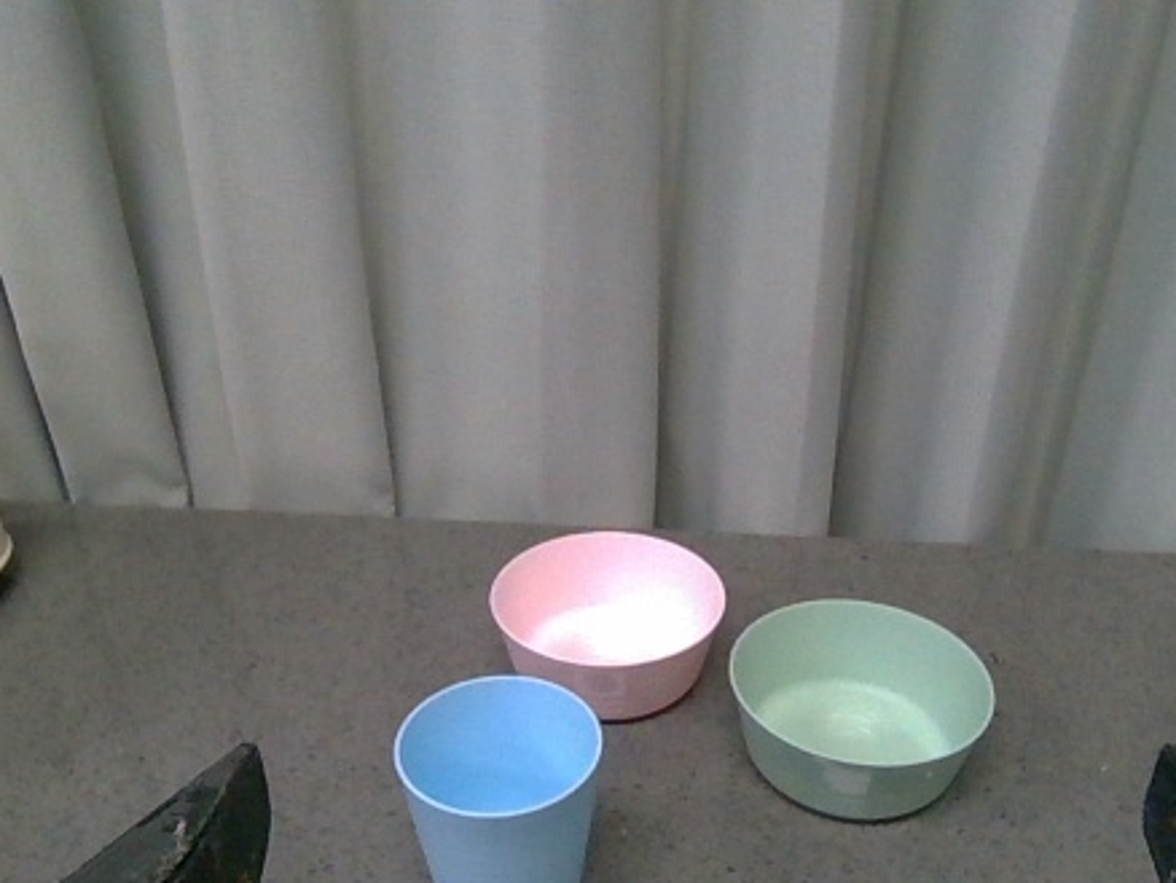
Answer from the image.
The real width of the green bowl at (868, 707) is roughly 11.5 centimeters.
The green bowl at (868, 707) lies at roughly 53.6 centimeters from the camera.
